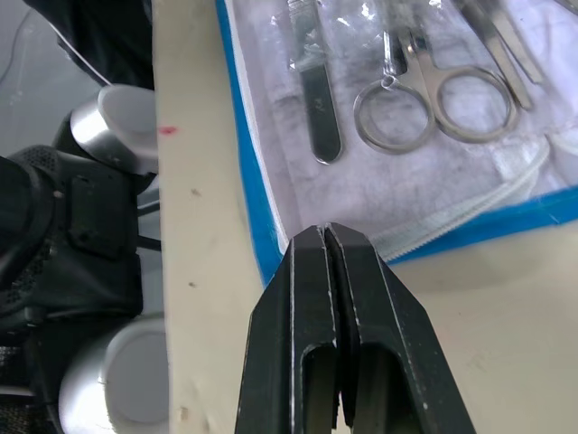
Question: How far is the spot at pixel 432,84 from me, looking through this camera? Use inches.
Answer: 4.3 inches.

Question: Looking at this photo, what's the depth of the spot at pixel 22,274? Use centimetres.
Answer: 21.8 centimetres.

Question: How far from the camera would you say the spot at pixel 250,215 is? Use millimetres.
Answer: 117 millimetres.

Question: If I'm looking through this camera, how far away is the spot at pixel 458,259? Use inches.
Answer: 3.5 inches.

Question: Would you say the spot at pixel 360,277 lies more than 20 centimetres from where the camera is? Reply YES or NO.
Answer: NO.

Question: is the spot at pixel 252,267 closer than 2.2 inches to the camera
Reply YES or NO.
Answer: NO.

